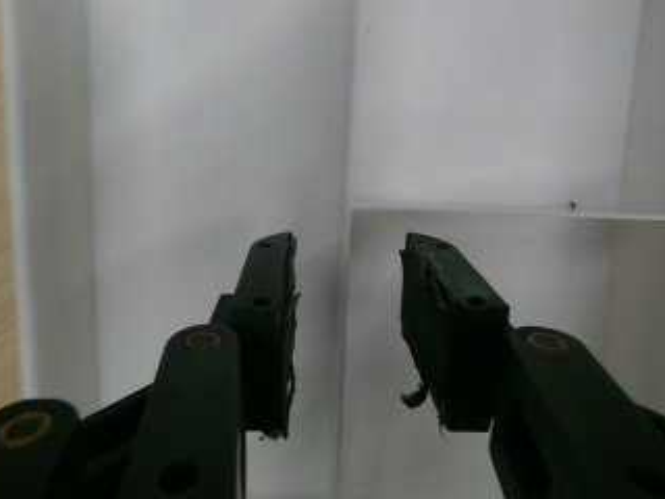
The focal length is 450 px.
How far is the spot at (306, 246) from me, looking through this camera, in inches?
Close to 5.1 inches.
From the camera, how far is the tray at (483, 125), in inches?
Somewhere near 4.9 inches.
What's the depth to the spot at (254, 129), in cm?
That's 12.6 centimetres.
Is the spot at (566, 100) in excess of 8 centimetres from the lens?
yep
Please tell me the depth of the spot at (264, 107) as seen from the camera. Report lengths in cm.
Maybe 12.5 centimetres.
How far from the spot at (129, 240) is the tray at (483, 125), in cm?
It's about 10.6 centimetres.
